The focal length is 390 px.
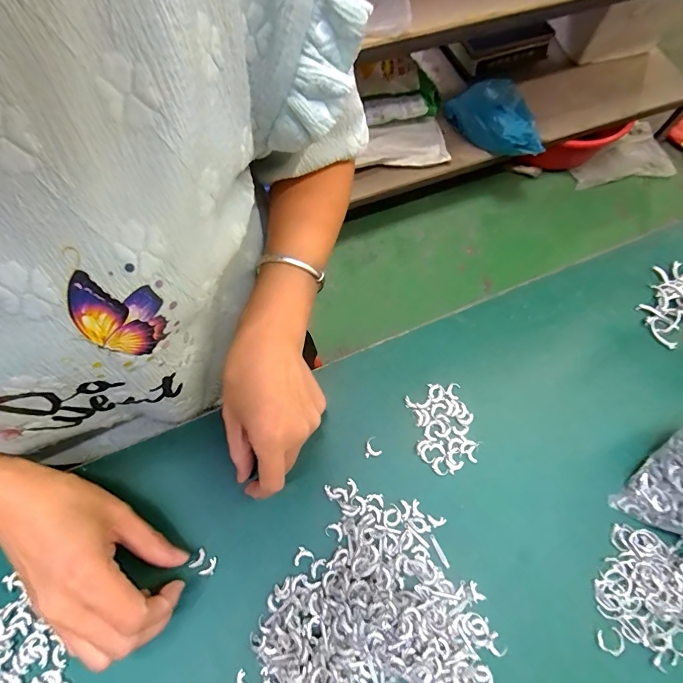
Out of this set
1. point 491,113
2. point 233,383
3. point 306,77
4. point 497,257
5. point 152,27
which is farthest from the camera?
point 497,257

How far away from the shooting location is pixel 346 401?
1.081 ft

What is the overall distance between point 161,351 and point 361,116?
0.25 meters

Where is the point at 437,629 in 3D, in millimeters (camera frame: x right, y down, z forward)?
(67, 200, 271)

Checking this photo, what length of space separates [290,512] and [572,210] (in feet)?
4.44

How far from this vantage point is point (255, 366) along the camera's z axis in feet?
0.86

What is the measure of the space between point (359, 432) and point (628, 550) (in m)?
0.22

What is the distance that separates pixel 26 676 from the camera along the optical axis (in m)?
0.26

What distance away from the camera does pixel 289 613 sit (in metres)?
0.27

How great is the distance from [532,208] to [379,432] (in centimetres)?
124.0

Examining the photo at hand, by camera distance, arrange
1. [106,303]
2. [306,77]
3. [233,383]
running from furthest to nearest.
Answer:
1. [233,383]
2. [306,77]
3. [106,303]

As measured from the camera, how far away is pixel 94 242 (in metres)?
0.16

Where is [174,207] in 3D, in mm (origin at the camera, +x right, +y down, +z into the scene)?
(-75, -60, 174)

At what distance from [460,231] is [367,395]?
111.8 cm

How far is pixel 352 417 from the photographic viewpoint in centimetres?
32.6

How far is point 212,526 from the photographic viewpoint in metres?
0.29

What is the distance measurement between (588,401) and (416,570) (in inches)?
8.08

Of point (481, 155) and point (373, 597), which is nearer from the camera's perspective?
point (373, 597)

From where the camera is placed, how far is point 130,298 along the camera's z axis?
0.585 feet

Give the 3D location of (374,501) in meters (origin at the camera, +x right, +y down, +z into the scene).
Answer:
(0.026, 0.124, 0.303)

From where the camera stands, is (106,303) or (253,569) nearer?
(106,303)

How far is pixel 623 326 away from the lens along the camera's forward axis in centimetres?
36.5
